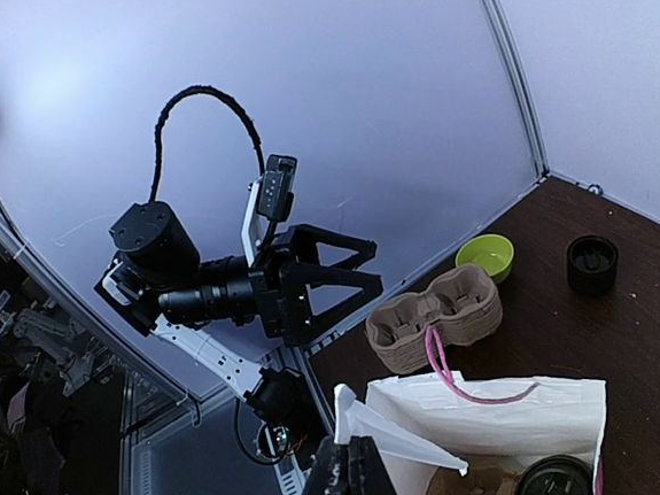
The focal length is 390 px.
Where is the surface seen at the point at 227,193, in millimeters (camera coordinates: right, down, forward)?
(-180, -95, 667)

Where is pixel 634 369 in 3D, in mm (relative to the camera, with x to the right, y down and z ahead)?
(438, 178, 424)

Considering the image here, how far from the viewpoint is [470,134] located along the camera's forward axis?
0.770 m

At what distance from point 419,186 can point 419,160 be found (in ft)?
0.186

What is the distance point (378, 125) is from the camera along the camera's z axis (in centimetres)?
70.2

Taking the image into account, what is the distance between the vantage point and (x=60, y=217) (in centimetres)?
58.4

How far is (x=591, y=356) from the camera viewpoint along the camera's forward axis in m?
0.481

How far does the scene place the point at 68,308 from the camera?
641mm

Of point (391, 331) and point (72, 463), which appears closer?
point (391, 331)

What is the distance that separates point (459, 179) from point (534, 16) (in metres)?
0.386

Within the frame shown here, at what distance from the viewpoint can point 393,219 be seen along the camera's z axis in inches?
31.53

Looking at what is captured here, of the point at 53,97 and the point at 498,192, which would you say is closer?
the point at 53,97

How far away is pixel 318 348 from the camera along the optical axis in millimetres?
812

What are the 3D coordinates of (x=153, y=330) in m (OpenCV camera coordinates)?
(-0.289, 0.135, 0.583)

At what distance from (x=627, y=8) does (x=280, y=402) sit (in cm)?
82.5

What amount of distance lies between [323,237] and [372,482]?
323mm

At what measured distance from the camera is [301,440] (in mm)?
626

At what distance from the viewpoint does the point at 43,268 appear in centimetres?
59.5

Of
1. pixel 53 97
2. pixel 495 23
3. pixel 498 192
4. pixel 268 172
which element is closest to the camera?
pixel 268 172

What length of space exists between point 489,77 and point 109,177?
767mm

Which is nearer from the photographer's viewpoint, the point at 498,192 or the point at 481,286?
the point at 481,286

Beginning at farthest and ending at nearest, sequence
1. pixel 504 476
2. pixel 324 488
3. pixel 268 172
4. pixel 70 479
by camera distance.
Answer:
pixel 70 479 > pixel 504 476 > pixel 268 172 > pixel 324 488

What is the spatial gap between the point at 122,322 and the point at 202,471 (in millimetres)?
346
